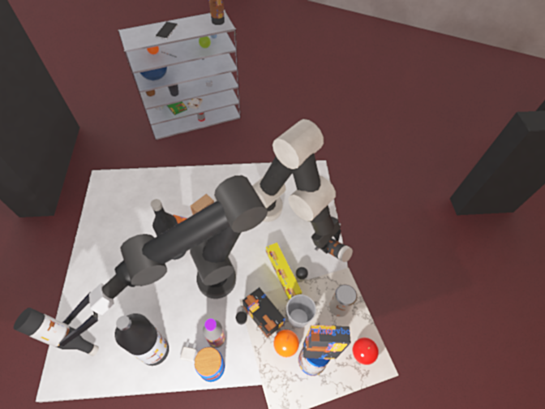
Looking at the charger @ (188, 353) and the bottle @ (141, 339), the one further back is the charger.
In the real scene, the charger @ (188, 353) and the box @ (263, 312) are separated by 9.9 in, point to point.
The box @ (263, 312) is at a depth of 43.2 in.
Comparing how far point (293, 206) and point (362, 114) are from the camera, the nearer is point (293, 206).
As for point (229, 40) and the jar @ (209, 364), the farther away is point (229, 40).
